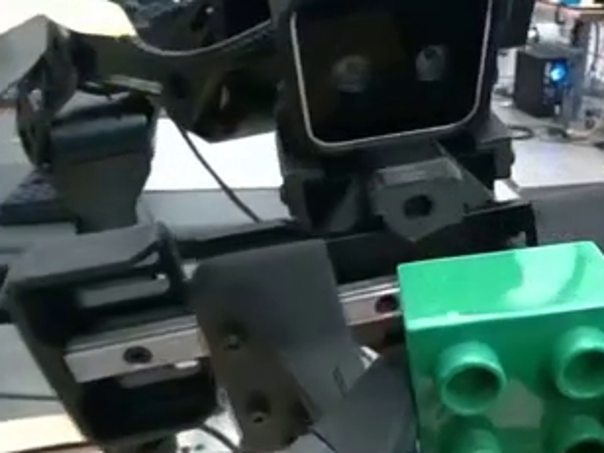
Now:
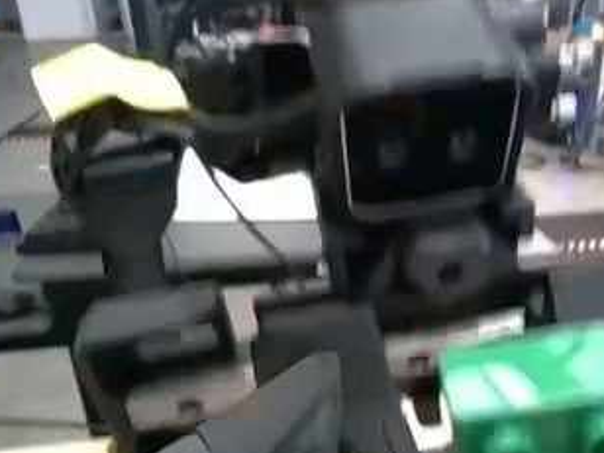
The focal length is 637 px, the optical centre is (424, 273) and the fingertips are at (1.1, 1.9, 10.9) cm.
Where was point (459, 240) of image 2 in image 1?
[427, 170]
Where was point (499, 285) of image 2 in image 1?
[473, 221]
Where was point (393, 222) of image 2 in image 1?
[355, 152]
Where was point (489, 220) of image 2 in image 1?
[462, 159]
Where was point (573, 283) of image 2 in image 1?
[558, 210]
